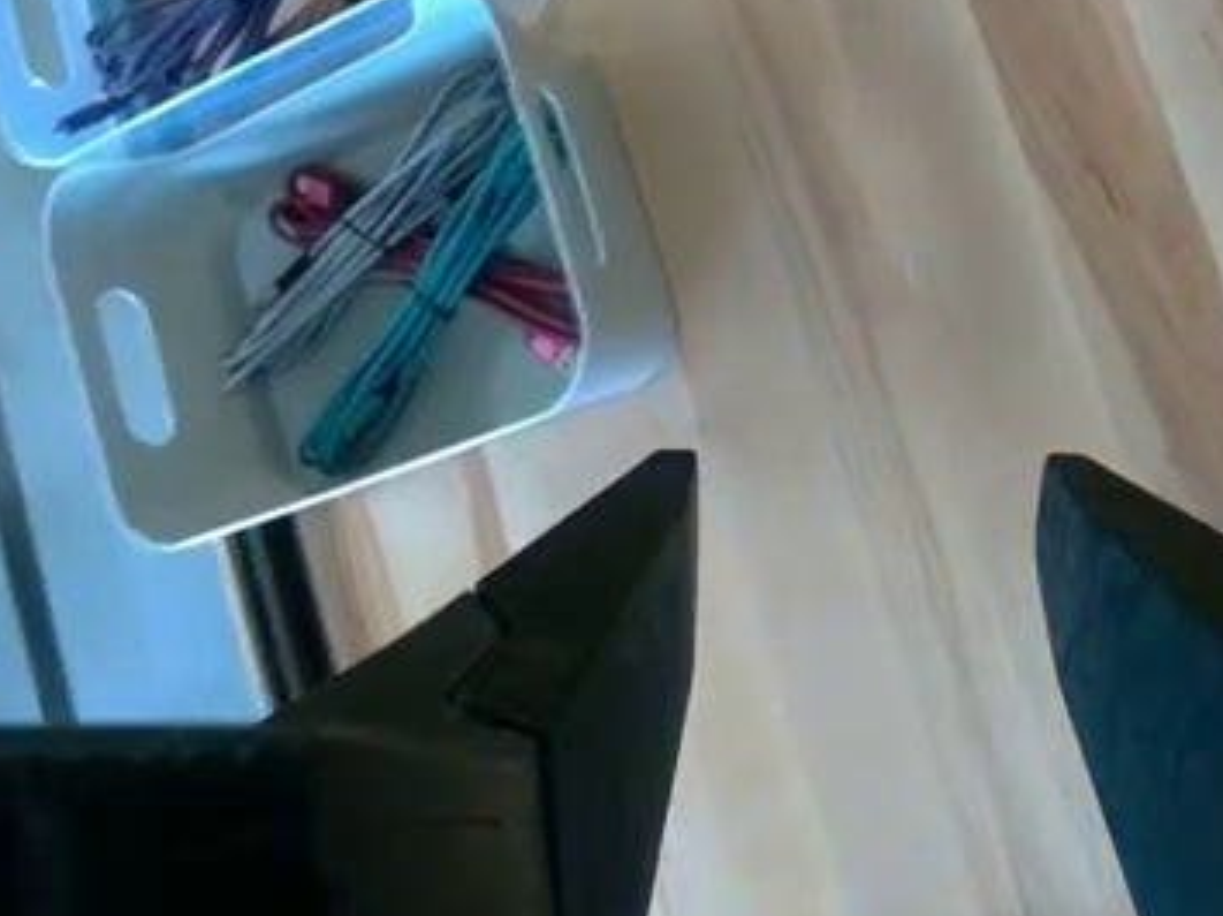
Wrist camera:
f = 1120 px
Q1. What would the white bin seen at (167, 254) measure tip to tip?
A1. ~0.209 m

Q2. For a two-finger grasp, how wide is the white bin seen at (167, 254)?
A2. ~0.143 m

